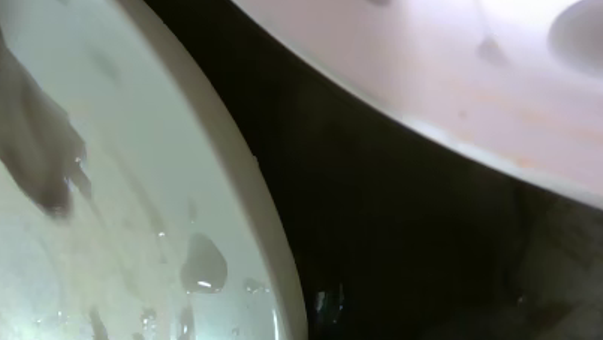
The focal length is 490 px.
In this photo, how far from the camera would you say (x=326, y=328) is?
0.326ft

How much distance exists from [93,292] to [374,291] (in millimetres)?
74

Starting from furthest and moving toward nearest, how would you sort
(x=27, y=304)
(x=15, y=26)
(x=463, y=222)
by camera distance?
(x=27, y=304), (x=15, y=26), (x=463, y=222)

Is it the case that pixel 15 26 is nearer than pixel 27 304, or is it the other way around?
pixel 15 26

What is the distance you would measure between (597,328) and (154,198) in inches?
3.36

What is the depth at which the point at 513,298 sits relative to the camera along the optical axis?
0.080 meters

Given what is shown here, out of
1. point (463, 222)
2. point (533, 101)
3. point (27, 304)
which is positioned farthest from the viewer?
point (27, 304)

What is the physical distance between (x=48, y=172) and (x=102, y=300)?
34 millimetres

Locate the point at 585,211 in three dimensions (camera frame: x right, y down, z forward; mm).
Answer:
(43, 6, 72)

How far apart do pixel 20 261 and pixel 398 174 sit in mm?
111

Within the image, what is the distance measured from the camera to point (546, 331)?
0.256 feet

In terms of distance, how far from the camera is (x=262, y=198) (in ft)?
0.277

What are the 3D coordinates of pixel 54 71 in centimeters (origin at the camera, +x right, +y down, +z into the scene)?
(-5.4, -2.2, 10.7)

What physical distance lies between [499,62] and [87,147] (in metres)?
0.088

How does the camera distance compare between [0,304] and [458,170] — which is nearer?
[458,170]

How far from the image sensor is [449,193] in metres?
0.082

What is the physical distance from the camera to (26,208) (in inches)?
4.99

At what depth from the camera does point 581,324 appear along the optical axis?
0.075 m

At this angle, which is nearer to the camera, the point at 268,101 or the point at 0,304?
the point at 268,101

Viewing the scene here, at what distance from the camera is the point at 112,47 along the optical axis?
0.095m

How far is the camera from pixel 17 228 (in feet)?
0.431

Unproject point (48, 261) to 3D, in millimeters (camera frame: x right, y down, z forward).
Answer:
(-67, 24, 128)
